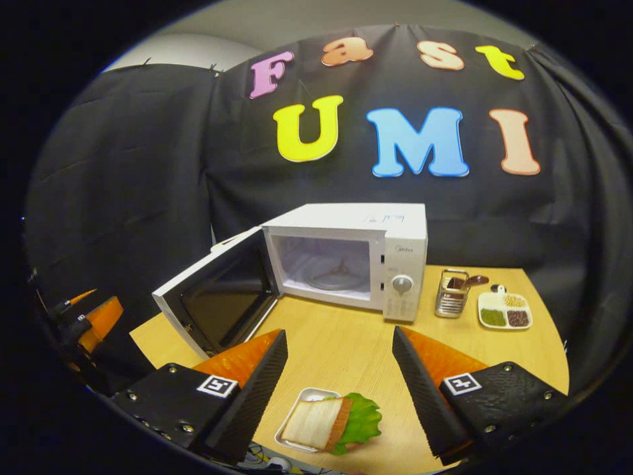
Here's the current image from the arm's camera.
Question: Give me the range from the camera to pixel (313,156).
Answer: Approximately 30.9 inches.

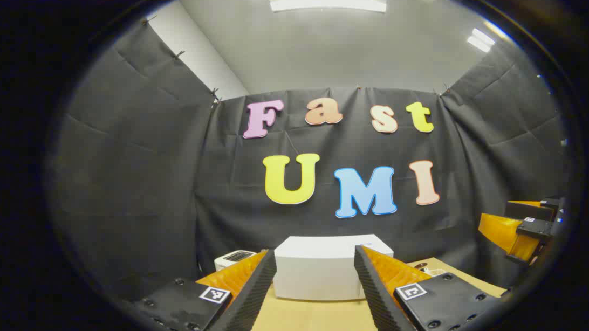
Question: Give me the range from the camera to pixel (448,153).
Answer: Approximately 33.1 inches.

